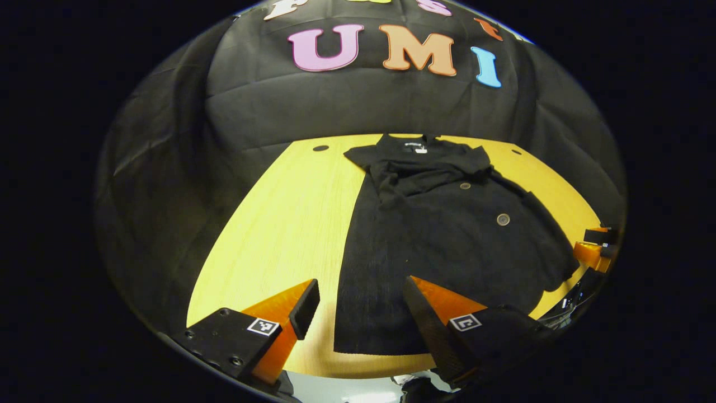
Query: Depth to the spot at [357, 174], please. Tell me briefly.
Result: The spot at [357, 174] sits about 369 mm away.
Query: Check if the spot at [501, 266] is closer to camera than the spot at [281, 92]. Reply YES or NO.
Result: YES.
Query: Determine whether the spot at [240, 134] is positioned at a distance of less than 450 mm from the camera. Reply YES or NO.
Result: NO.
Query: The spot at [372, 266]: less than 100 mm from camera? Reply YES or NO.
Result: NO.
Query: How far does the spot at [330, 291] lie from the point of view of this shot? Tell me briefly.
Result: Approximately 166 mm.
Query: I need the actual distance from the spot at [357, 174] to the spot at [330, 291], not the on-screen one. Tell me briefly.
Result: 270 mm or so.
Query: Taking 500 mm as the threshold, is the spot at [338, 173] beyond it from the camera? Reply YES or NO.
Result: NO.
